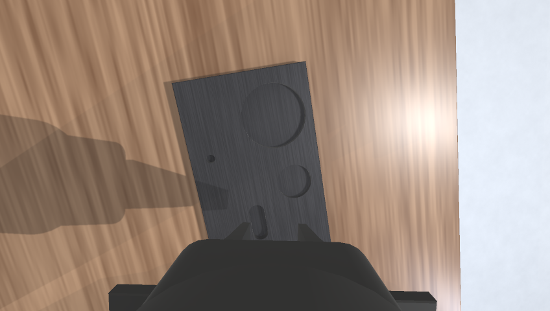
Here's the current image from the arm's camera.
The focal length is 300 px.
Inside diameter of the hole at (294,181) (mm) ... 26 millimeters
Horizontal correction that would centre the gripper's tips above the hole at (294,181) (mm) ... 27 millimeters
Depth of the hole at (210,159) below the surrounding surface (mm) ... 5 millimeters
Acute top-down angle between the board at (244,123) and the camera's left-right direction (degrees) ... 80°
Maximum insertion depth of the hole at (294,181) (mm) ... 4 millimeters
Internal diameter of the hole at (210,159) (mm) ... 6 millimeters
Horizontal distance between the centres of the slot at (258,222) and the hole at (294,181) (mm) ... 41 millimeters
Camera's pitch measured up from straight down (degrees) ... 13°
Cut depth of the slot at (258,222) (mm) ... 6 millimeters
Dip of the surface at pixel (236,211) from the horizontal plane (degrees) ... 0°
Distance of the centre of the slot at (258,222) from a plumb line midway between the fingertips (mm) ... 17 millimeters
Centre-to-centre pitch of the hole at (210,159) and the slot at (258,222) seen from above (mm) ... 60 millimeters
